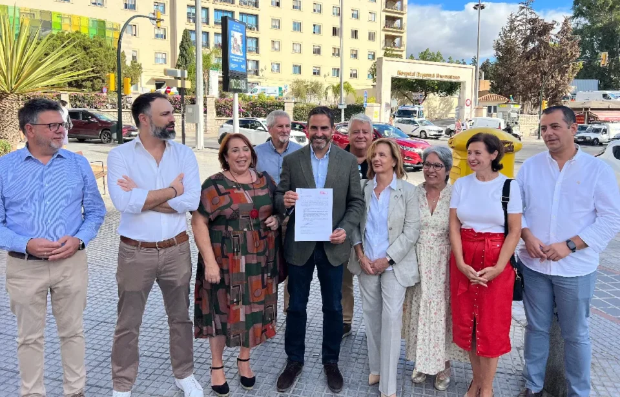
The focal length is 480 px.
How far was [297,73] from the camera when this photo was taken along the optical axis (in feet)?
201

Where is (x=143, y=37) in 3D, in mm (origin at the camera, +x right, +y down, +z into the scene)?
(-18550, -17940, 53281)

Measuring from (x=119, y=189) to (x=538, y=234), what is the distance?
2.79m

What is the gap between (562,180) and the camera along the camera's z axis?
3.18 meters

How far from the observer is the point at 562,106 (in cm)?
324

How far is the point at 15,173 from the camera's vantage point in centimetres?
303

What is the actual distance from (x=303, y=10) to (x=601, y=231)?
6213 centimetres

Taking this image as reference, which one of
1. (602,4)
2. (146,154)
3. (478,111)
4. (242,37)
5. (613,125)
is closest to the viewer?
(146,154)

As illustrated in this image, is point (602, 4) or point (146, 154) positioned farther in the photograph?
point (602, 4)

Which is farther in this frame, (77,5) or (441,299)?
(77,5)

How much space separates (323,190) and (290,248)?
512 mm

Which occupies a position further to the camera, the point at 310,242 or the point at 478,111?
the point at 478,111

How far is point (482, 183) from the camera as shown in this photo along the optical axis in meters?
3.21

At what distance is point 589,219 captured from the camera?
316cm

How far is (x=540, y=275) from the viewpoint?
327 centimetres

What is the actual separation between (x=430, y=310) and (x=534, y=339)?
2.37 ft

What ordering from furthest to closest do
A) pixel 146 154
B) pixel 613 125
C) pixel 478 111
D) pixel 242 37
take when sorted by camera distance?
pixel 478 111
pixel 613 125
pixel 242 37
pixel 146 154

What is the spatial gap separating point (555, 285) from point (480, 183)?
852 mm

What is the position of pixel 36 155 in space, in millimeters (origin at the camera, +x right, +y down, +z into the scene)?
(-1779, -277, 3119)

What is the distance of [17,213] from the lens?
10.0ft

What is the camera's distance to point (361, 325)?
473cm

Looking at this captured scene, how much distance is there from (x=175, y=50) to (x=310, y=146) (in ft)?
182

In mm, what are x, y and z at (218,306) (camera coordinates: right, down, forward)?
(-654, 771, 3430)
